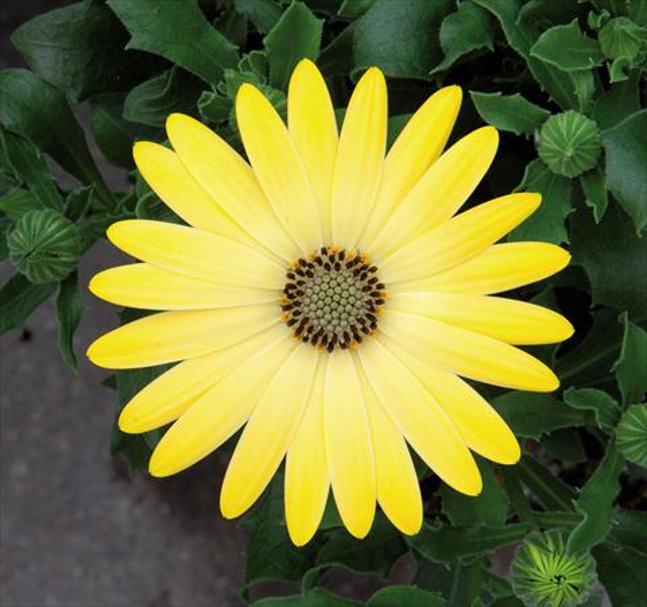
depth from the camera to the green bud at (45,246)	211 mm
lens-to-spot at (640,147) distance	212 mm
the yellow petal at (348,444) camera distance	200 mm
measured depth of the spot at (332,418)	202 mm
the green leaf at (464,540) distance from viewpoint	229 mm
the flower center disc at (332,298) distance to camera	214 mm
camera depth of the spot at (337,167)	195 mm
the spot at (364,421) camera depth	203 mm
